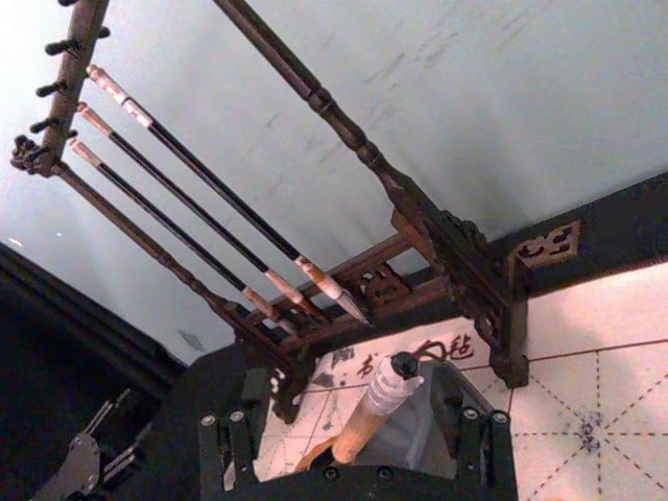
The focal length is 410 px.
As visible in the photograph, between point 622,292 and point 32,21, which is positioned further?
point 32,21

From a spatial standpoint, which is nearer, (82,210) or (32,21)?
(32,21)

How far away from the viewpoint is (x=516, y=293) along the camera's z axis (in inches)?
11.24

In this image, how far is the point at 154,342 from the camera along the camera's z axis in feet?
3.171

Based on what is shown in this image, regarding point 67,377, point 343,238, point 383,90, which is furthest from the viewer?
point 67,377

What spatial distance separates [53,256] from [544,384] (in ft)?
3.021

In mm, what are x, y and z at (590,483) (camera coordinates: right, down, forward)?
(119, 107, 188)

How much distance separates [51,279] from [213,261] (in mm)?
766

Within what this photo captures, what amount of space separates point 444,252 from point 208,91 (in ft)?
0.919

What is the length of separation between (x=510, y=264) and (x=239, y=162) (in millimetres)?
291

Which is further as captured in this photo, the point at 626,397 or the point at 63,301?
the point at 63,301

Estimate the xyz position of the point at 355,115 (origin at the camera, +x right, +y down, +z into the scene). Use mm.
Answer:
(20, -116, 350)

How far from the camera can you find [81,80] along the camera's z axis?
287 mm

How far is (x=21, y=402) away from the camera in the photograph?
83.5 cm

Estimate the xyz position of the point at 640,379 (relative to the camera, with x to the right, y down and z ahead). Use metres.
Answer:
(0.153, 0.064, 0.202)

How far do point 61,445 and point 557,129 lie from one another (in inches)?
40.92

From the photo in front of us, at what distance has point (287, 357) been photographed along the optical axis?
0.431 metres

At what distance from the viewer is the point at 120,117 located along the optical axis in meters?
0.464

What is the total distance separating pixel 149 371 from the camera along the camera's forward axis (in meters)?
0.960

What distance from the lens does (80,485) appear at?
37.9cm

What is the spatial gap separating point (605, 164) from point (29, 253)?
1.026m

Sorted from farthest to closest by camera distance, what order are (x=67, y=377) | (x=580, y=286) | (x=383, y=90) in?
(x=67, y=377), (x=383, y=90), (x=580, y=286)

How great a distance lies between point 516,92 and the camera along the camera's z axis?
28.9 cm
